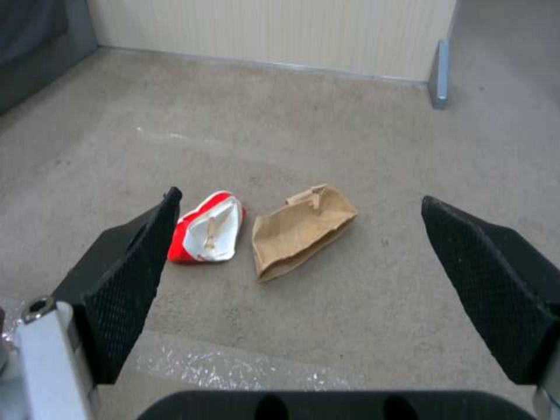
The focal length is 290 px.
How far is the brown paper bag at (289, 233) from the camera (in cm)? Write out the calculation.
Physical size ≈ 19.3 cm
Edge pixels: (254, 255), (347, 199)
Apparent size = √((347 − 254)² + (255 − 199)²) = 109 px
Depth = focal length × physical size ÷ apparent size = 290 × 19.3 ÷ 109 = 51.3 cm
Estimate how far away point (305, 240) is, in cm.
49.2
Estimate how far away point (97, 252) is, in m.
0.087
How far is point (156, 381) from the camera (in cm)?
38.1
